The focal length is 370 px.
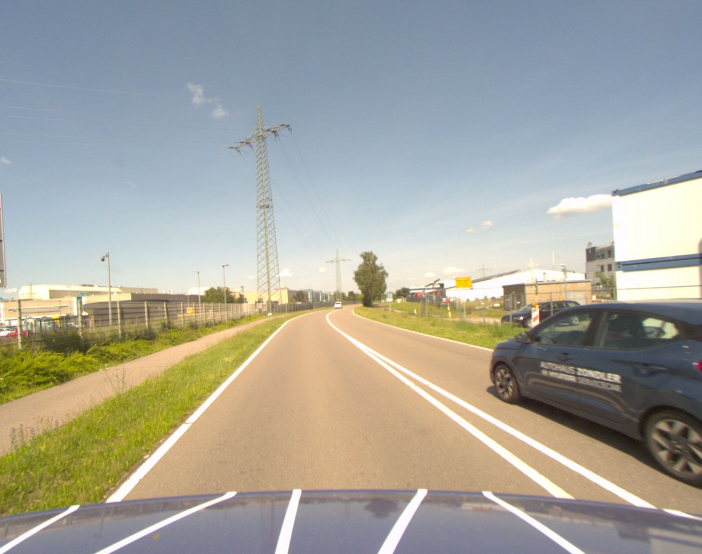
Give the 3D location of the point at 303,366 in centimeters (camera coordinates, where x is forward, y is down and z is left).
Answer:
(953, 237, 134)

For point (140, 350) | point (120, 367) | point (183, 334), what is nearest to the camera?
point (120, 367)

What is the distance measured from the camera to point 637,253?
15179mm

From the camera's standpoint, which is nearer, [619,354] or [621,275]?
[619,354]

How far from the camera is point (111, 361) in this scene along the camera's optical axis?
34.2 feet

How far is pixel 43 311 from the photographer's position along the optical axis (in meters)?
8.66

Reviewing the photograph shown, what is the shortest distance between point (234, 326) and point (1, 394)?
24228 mm

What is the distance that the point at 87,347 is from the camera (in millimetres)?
10348

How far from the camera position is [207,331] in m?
22.7

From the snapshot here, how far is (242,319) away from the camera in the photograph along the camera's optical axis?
37.7 meters

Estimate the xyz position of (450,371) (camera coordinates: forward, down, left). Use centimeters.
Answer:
(881, 220, -217)

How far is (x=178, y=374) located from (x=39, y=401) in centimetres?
275

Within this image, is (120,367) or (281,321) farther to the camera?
(281,321)

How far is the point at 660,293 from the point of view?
14.6 metres

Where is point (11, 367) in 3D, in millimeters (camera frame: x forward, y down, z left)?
(6967, 1975, 7479)

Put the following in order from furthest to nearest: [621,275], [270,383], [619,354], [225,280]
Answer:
[225,280] > [621,275] > [270,383] > [619,354]

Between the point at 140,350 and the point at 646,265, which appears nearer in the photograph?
the point at 140,350

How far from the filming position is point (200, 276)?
32.2 meters

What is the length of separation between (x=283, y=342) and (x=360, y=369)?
24.9ft

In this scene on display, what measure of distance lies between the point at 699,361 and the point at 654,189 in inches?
538

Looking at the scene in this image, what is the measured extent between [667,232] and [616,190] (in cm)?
221

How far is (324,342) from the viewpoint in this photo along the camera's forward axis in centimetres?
1528

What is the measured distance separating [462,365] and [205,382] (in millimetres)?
6167
